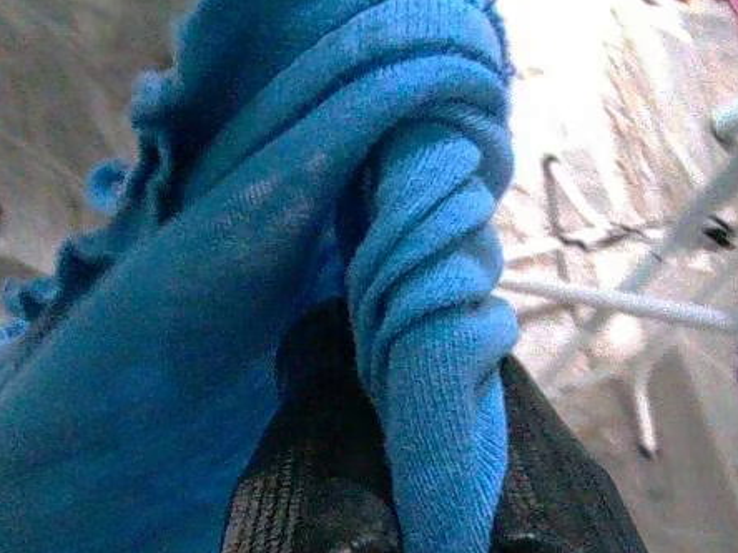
Input: The surface at (95,459) closer than 4 centimeters to the lens?
Output: No.
Input: How long would a straight line from the surface at (95,459) to the surface at (206,294) be, in centimeters? No need to be exact. Leave out the unit.
Output: 3
Input: does the camera sit more than 150 centimeters from the surface at (20,236)
Output: No.
Input: Please tell me the depth of the surface at (206,294) as seen from the camera. Answer in centimeters. No need to be exact. Leave out the unit.
Output: 8
